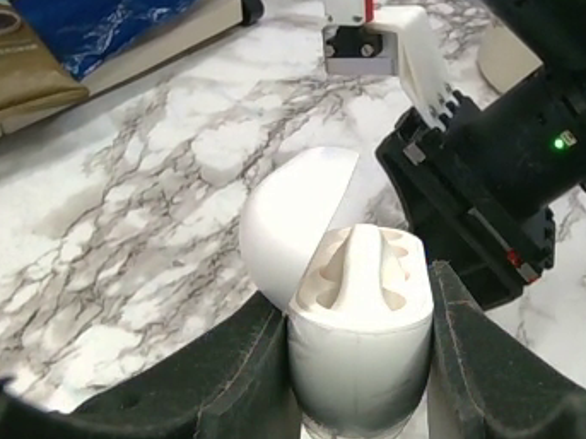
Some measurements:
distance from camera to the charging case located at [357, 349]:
100 millimeters
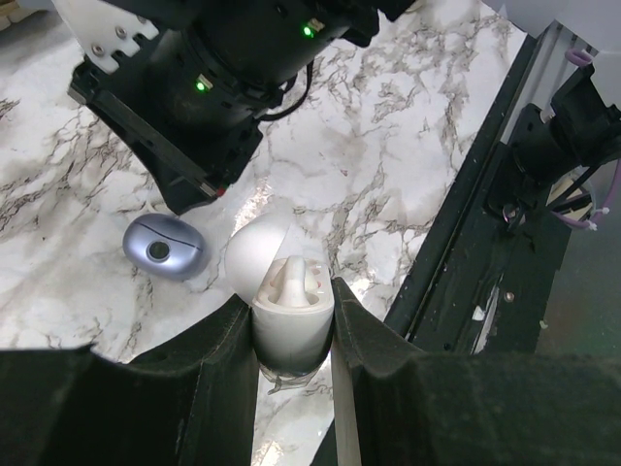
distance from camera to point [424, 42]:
507 millimeters
